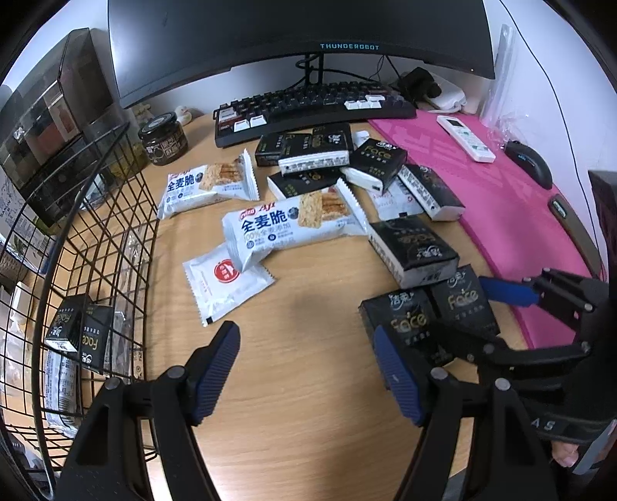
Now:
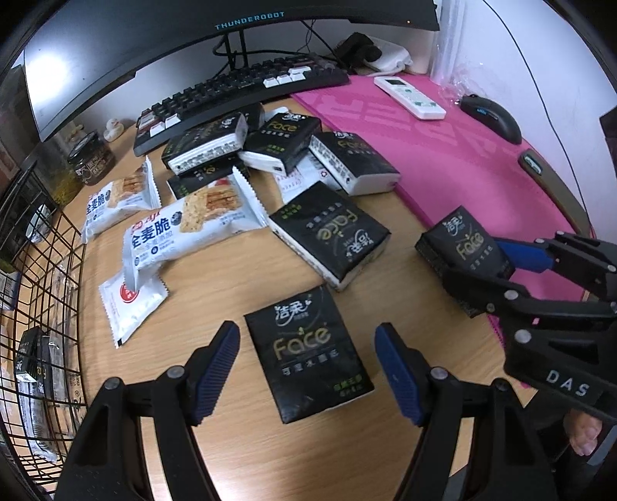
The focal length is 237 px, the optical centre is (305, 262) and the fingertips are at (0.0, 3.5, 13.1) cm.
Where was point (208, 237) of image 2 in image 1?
[322, 235]
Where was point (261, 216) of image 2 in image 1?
[365, 225]
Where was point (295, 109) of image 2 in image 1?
[374, 134]
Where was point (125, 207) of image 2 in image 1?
[221, 192]
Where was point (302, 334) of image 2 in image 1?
[409, 317]
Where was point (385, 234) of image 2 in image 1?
[454, 256]
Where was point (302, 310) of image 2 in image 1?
[408, 299]
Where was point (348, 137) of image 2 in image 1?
[429, 172]
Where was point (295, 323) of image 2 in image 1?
[405, 309]
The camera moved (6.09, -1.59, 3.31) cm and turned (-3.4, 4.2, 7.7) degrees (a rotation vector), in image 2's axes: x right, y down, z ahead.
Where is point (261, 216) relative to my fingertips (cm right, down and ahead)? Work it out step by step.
Same point in image 1: (365, 225)
Lens distortion: small
With the camera's turn undone = (365, 225) rotated by (3.4, -4.2, -7.7) degrees = (341, 205)
Disparity in x = 341 - 261 = 80 px
Pixels from centre = 341 - 305 = 36 px
Depth = (focal length × move right - pixels from centre × move ahead) / disparity = (237 × 6.09 - 36 × 3.31) / 80 = (1443.33 - 119.16) / 80 = 1324.17 / 80 = 16.6 cm
Right of the camera ≈ -3.2 cm
Down from the camera ≈ -3.3 cm
From the fingertips = (right, down, depth) - fingertips = (-3.2, -3.3, 16.6) - (0.0, 3.5, 13.1) = (-3.2, -6.8, 3.5) cm
Is that point where the fingertips would close? no
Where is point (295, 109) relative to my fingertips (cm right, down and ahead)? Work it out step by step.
Same point in image 1: (374, 134)
Lens distortion: too large to triangulate
Depth by eye ≈ 24.8 cm
Right of the camera ≈ -1.3 cm
Down from the camera ≈ -18.8 cm
From the fingertips = (right, down, depth) - fingertips = (-1.3, -18.8, 24.8) - (0.0, 3.5, 13.1) = (-1.3, -22.3, 11.7) cm
Is that point where the fingertips would close? no
